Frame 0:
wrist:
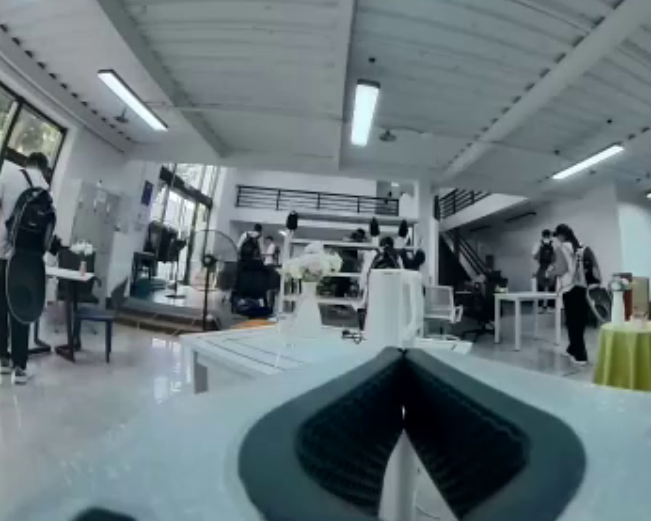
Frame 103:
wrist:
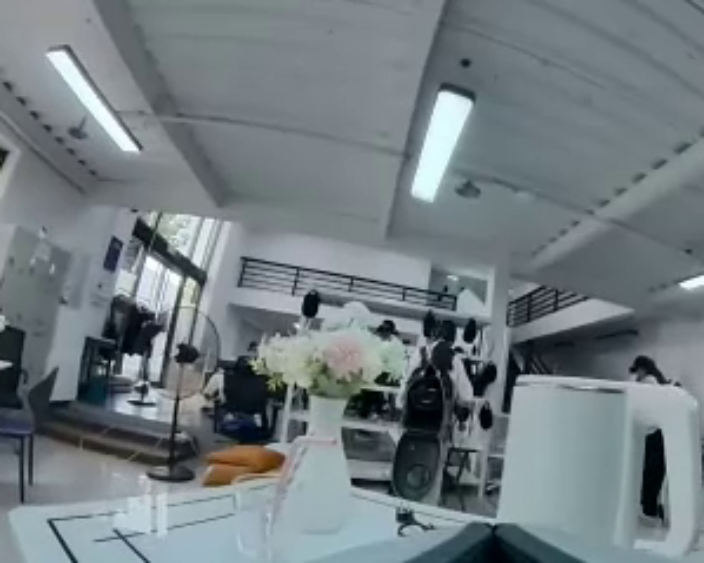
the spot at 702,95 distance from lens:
1.4 meters
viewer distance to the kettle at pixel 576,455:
0.2 meters
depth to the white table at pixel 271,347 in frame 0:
0.9 meters
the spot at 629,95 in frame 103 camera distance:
1.7 meters
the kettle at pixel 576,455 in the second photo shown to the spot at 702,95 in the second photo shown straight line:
2.5 meters
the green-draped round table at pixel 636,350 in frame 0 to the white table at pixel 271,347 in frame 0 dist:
2.0 meters
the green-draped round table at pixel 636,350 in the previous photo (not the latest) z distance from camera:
1.0 meters
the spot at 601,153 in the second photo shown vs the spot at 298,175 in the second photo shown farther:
the spot at 298,175 in the second photo shown
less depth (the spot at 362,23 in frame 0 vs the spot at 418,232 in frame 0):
the spot at 362,23 in frame 0
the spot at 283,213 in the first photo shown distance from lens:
5.6 meters
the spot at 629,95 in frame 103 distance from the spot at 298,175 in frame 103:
3.0 meters
